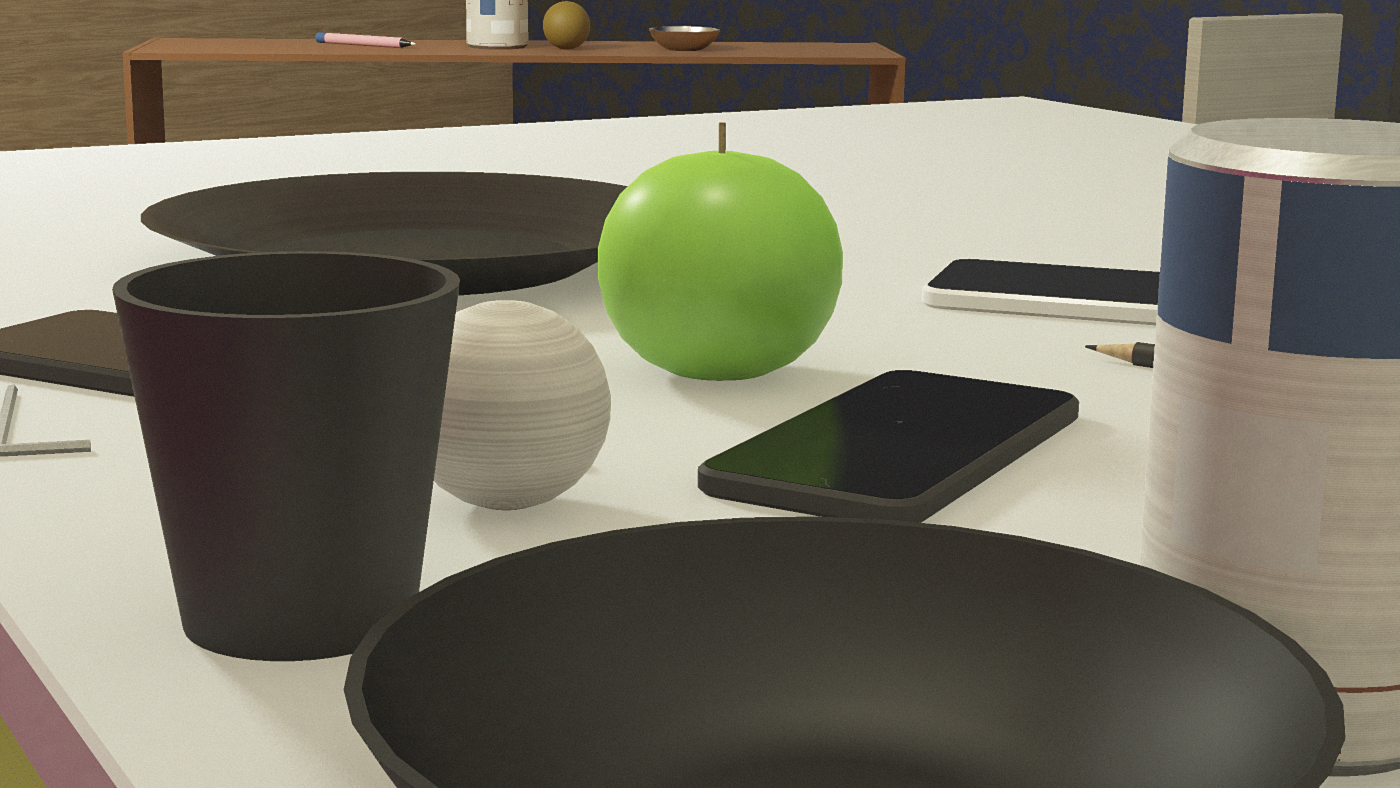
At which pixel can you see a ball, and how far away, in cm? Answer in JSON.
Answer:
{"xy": [519, 406], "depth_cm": 54.0}

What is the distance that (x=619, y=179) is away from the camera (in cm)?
116.5

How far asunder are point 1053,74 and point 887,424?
148.55 inches

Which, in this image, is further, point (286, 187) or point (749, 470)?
point (286, 187)

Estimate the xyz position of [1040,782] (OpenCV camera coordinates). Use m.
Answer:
(0.064, 0.073, 0.394)

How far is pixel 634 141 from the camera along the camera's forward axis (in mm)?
1324

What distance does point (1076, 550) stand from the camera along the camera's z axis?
42.5 centimetres

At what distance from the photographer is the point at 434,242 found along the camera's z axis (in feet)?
3.097

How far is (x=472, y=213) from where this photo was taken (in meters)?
0.991

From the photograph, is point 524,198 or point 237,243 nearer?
point 237,243

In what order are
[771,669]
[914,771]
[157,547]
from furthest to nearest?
[157,547] > [771,669] > [914,771]

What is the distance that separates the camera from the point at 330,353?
0.437 meters

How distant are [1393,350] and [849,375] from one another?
35.0 centimetres

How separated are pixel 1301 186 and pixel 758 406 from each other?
12.52 inches

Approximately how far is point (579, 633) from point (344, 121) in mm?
4608

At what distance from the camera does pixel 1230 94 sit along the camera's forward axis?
377.2 centimetres

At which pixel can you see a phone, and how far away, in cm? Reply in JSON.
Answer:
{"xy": [889, 447], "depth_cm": 60.7}

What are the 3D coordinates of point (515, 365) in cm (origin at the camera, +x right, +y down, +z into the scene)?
(-4.8, -0.7, 54.2)

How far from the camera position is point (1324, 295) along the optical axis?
1.261 ft
